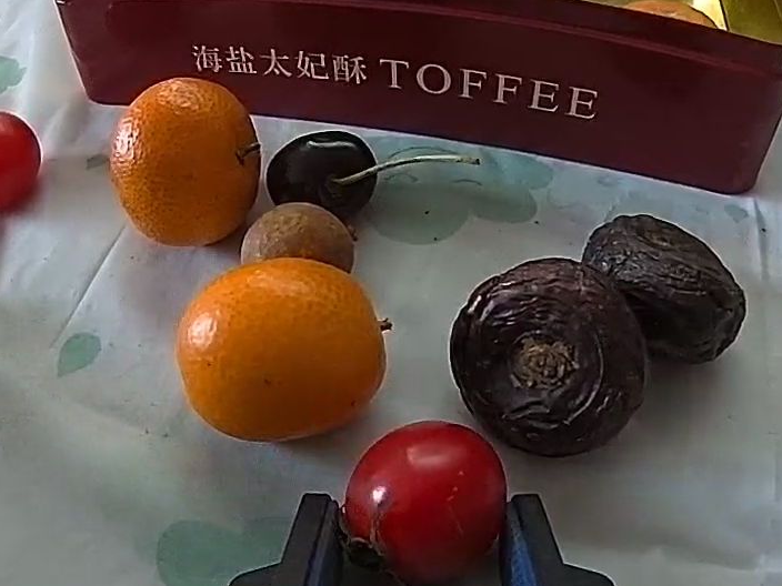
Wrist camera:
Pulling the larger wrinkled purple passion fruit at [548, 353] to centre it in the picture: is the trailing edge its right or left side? Right
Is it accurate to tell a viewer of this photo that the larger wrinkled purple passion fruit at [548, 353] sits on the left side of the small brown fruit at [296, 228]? No
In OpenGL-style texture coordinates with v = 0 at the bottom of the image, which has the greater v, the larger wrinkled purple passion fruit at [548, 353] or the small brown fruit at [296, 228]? The small brown fruit
